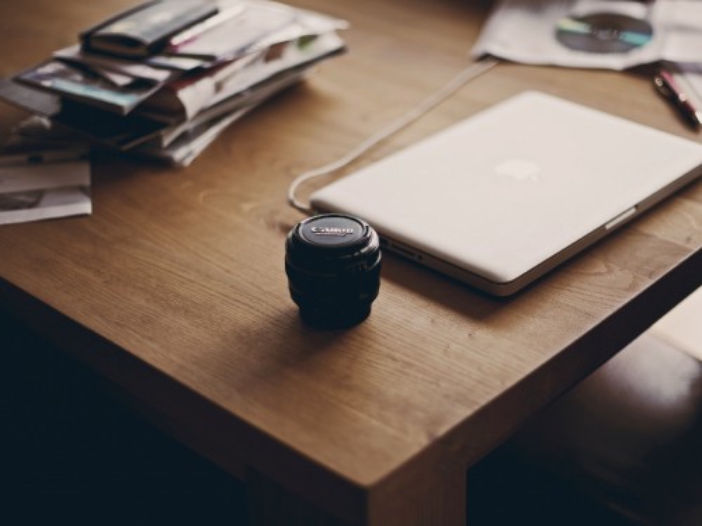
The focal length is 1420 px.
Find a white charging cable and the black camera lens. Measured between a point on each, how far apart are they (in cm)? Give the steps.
White charging cable: at (392, 128), depth ≈ 148.1 cm
Black camera lens: at (333, 270), depth ≈ 114.4 cm
Gap in the image plane ≈ 15.7 cm
Depth gap = 148.1 - 114.4 = 33.7 cm
Straight-line distance = sqrt(gap in the image plane^2 + depth gap^2) = sqrt(15.7^2 + 33.7^2) = 37.2 cm
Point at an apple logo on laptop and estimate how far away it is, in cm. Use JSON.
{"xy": [518, 170], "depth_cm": 133.9}
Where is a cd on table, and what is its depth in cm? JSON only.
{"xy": [604, 32], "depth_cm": 167.3}
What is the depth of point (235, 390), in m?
1.129
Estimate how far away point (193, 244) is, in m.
1.307
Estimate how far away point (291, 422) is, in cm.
109.8
